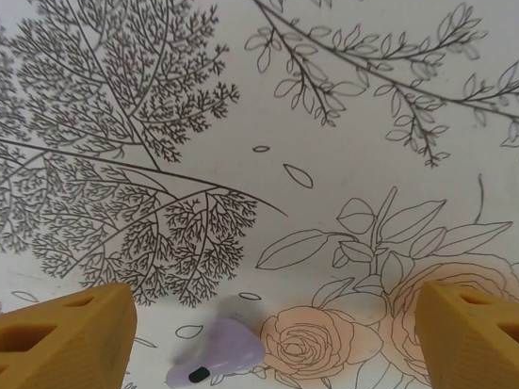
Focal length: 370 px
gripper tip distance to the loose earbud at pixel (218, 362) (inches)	1
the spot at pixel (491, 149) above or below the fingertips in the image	above
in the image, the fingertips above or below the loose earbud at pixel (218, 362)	above
